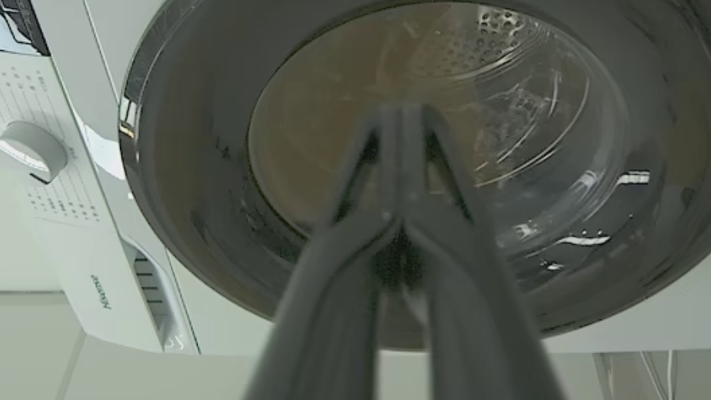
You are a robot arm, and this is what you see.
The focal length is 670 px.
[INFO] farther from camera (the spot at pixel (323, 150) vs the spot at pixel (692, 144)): The spot at pixel (323, 150).
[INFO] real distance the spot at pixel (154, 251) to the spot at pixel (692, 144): 47.1 cm.
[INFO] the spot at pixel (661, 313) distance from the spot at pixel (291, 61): 47.1 cm.
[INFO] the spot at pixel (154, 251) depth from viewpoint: 63.7 cm.
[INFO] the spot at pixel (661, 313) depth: 69.5 cm.
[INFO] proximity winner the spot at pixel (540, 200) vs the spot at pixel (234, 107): The spot at pixel (234, 107).
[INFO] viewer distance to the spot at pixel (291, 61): 49.1 cm.
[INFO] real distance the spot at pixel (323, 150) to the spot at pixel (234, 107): 11.4 cm.
